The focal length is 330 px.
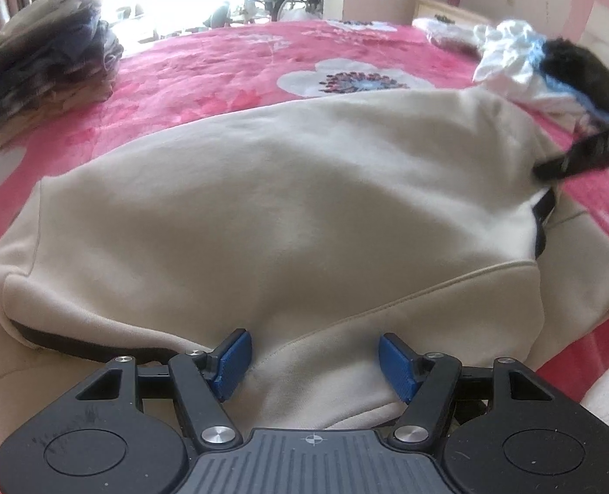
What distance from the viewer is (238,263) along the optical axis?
14.4cm

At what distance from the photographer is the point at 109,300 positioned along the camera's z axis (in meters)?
0.131

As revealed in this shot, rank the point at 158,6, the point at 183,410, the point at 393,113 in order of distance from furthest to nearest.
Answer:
the point at 158,6, the point at 393,113, the point at 183,410

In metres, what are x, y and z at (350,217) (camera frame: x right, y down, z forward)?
(0.022, -0.014, 0.153)

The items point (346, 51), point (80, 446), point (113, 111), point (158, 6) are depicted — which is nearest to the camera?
point (80, 446)

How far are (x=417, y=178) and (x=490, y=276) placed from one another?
0.229 feet

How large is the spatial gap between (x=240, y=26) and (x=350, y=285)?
2.342ft

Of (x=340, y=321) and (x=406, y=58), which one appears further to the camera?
(x=406, y=58)

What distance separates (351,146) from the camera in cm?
17.9

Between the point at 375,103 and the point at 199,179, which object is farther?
the point at 375,103

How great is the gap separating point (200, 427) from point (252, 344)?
0.073m

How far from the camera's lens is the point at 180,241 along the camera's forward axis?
5.75 inches

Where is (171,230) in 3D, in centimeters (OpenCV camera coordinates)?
(-6.4, -0.8, 14.7)

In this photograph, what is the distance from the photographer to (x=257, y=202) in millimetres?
154

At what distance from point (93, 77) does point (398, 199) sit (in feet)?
1.530

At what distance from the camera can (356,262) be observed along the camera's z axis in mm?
146

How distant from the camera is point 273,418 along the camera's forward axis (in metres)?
0.120

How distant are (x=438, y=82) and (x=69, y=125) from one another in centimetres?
53.3

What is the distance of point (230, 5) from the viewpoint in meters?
1.640

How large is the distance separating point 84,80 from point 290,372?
0.481 metres

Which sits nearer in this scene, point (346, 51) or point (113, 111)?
point (113, 111)

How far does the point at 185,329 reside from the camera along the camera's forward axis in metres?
0.134

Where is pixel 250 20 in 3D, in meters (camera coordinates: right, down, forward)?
(-0.352, -1.468, 1.701)
